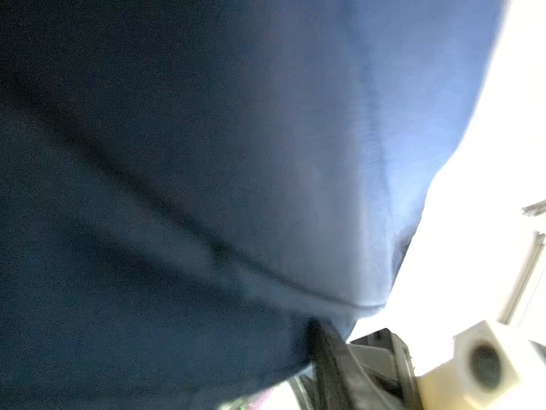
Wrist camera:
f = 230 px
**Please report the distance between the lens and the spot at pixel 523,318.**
About 625 millimetres.

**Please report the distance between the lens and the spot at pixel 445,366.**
About 141 millimetres.

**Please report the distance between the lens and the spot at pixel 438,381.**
About 144 millimetres.

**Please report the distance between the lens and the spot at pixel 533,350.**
About 116 millimetres.

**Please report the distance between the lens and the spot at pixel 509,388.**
About 109 millimetres.

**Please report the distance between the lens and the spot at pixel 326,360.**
About 73 millimetres.

